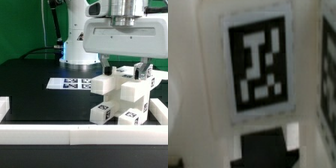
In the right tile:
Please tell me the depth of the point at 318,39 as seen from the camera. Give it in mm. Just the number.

69

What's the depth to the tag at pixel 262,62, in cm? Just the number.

7.3

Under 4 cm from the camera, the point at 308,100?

No

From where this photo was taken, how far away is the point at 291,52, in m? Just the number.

0.072

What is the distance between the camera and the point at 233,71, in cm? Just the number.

7.3

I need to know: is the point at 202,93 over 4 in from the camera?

No

